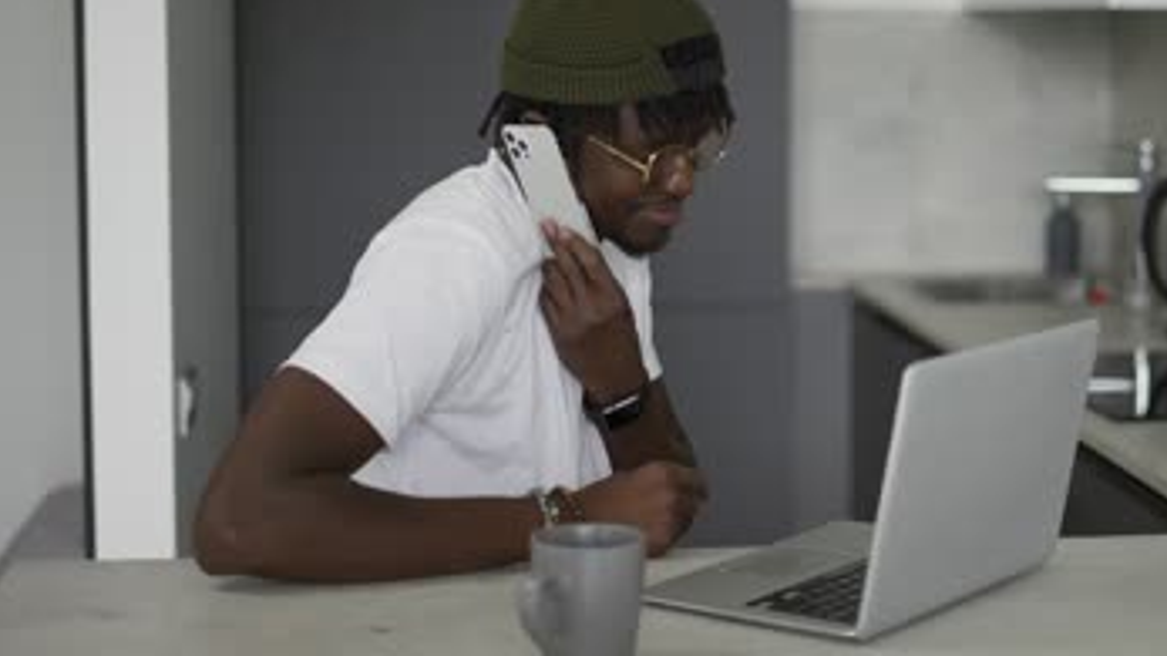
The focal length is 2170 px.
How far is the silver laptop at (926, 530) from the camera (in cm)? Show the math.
Endpoints: (735, 622), (1092, 319)
Actual size ~ 35.1 cm
Apparent size = sqrt((1092 - 735)**2 + (622 - 319)**2) = 468 px
Distance from the camera = focal length * actual size / apparent size = 2170 * 35.1 / 468 = 162.8 cm
